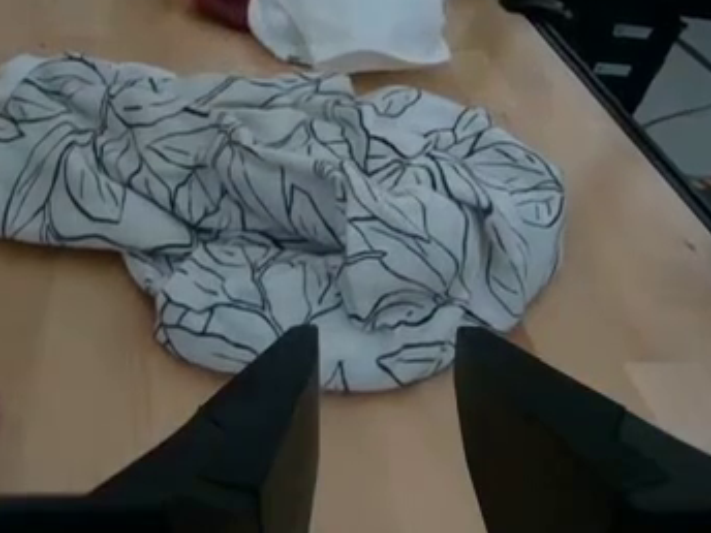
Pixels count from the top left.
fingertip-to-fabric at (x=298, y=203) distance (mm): 185
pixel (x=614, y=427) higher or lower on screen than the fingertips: lower
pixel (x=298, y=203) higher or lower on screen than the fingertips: higher
